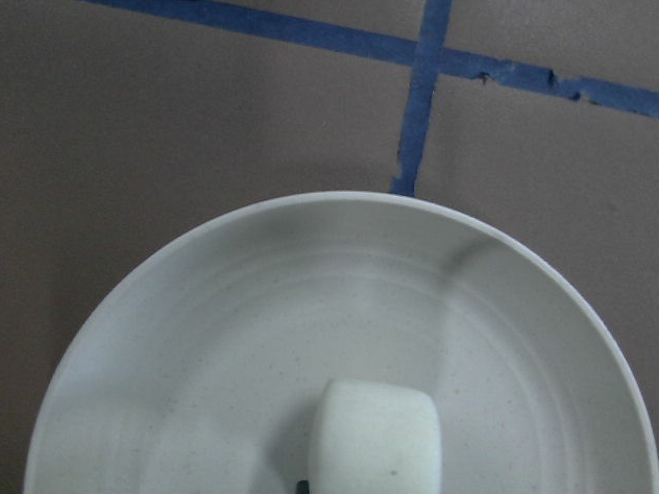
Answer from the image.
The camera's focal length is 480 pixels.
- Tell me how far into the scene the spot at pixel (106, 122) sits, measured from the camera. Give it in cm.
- 17.8 cm, roughly.
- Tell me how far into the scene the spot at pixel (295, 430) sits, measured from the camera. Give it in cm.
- 17.2 cm, roughly.
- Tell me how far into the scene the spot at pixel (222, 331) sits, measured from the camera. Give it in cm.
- 17.2 cm, roughly.
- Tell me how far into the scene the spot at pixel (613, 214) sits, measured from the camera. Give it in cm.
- 18.2 cm, roughly.
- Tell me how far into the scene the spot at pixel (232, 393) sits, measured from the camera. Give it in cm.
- 17.2 cm, roughly.
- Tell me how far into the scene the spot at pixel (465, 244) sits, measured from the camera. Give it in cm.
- 16.2 cm, roughly.
